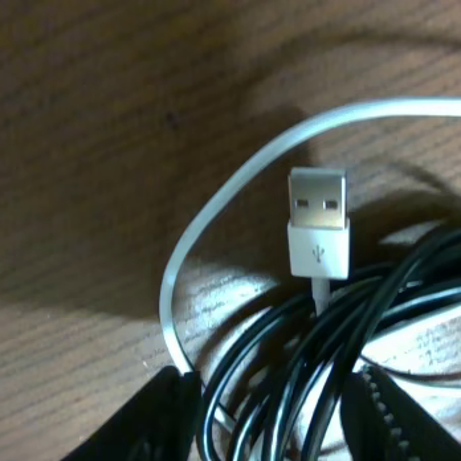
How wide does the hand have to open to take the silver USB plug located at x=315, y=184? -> about 12 mm
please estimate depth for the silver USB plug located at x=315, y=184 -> about 91 mm
